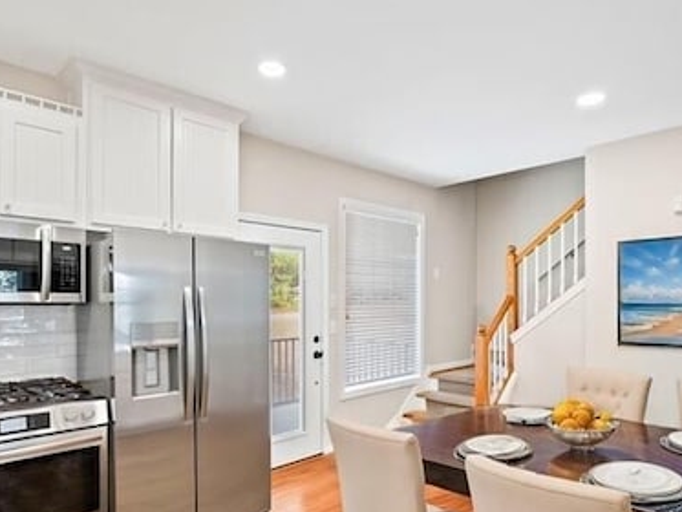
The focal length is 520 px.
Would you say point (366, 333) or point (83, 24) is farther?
point (366, 333)

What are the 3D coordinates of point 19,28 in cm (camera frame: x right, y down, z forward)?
(-152, -106, 259)

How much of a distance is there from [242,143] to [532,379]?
10.4 ft

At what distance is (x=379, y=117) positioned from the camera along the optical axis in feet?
12.1

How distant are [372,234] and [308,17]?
2.81 metres

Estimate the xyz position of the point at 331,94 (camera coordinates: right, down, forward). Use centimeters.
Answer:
(-5, -99, 329)

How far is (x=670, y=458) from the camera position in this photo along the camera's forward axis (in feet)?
6.45

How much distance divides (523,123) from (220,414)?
2.82m

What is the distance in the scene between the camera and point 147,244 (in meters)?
2.76

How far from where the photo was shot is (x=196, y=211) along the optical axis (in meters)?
3.36

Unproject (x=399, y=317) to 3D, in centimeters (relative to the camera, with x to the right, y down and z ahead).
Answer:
(61, 65, 531)

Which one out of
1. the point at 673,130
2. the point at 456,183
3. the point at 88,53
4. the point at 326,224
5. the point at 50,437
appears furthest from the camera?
the point at 456,183

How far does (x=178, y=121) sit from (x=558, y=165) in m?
4.10

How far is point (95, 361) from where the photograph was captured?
2786mm

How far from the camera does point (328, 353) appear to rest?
14.8 feet

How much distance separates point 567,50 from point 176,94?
223 cm

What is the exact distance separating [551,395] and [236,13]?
3784 millimetres

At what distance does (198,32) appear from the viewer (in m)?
2.59

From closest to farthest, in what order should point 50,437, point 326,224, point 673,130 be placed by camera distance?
point 50,437 < point 673,130 < point 326,224

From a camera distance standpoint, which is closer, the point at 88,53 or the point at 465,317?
the point at 88,53

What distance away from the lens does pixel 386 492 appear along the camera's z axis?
170 centimetres

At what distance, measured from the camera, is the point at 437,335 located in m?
5.70

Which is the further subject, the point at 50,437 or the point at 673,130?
the point at 673,130
